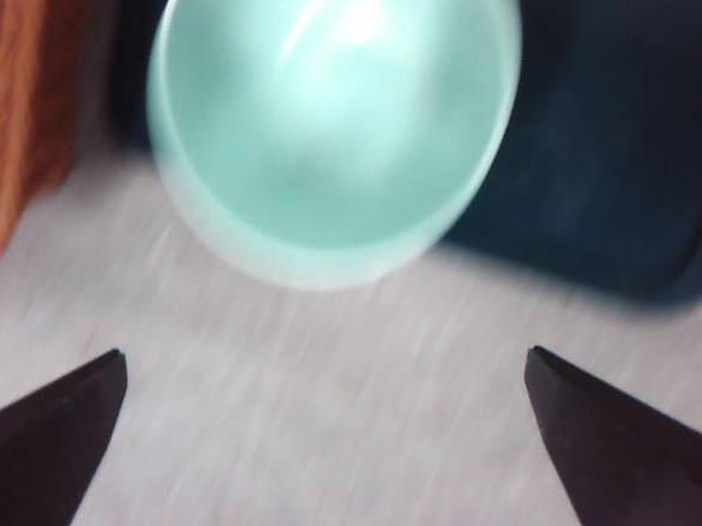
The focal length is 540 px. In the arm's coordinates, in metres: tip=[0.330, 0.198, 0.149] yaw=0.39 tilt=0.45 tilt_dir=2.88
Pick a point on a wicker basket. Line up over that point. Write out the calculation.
Wicker basket: at (9, 6)
Going straight down, the gripper lands at: (425, 278)
Offset right in the picture ≈ -0.143 m
Offset up in the picture ≈ 0.103 m
Picture right, in the arm's axes = (cos(yaw), sin(yaw)) = (cos(0.39), sin(0.39)) = (0.925, 0.380)
Picture up, in the arm's axes = (-sin(yaw), cos(yaw)) = (-0.380, 0.925)
Move = offset right × picture right + offset up × picture up = -0.143 × (0.925, 0.380) + 0.103 × (-0.380, 0.925) = (-0.171, 0.041) m
New position = tip + move = (0.330, 0.198) + (-0.171, 0.041) = (0.159, 0.239) m
Length of the move = √((-0.171)² + 0.041²) = 0.176 m
Already lined up (within 0.02 m)? 0.176 ≥ 0.02, so no
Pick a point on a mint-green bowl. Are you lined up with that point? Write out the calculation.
Mint-green bowl: at (333, 85)
Going straight down, the gripper lands at: (425, 278)
Offset right in the picture ≈ -0.038 m
Offset up in the picture ≈ 0.081 m
Picture right, in the arm's axes = (cos(yaw), sin(yaw)) = (cos(0.39), sin(0.39)) = (0.925, 0.380)
Picture up, in the arm's axes = (-sin(yaw), cos(yaw)) = (-0.380, 0.925)
Move = offset right × picture right + offset up × picture up = -0.038 × (0.925, 0.380) + 0.081 × (-0.380, 0.925) = (-0.066, 0.060) m
New position = tip + move = (0.330, 0.198) + (-0.066, 0.060) = (0.264, 0.258) m
Length of the move = √((-0.066)² + 0.060²) = 0.089 m
Lined up (within 0.02 m)? 0.089 ≥ 0.02, so no
